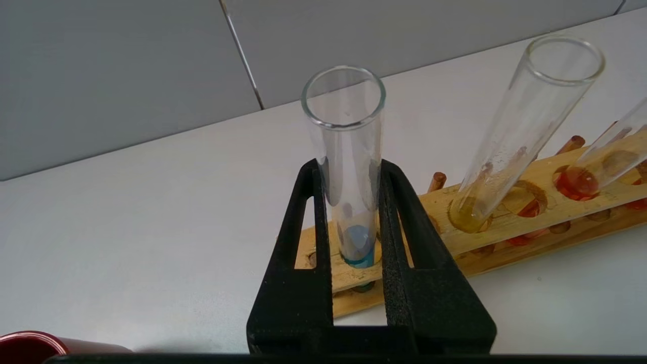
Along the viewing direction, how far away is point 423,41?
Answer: 33 cm
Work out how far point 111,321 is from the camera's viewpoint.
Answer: 26 cm
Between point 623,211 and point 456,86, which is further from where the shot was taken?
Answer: point 456,86
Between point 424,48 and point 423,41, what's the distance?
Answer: 1 cm
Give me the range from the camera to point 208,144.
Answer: 34 cm
